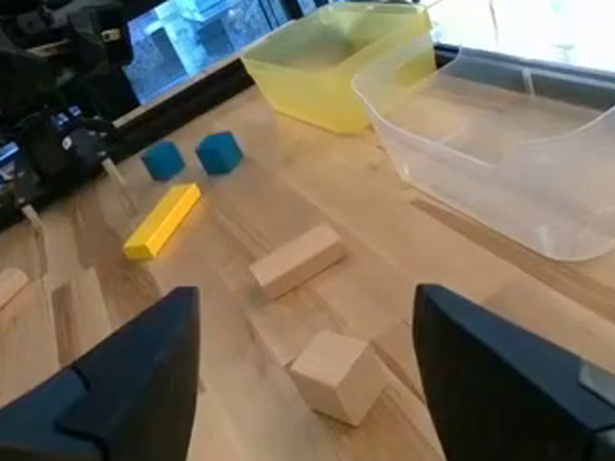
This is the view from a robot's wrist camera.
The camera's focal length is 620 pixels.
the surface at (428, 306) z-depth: 4.0 in
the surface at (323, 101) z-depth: 21.7 in
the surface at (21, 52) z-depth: 19.6 in
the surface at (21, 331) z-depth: 19.6 in
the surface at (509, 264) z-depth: 13.8 in
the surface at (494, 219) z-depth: 14.8 in
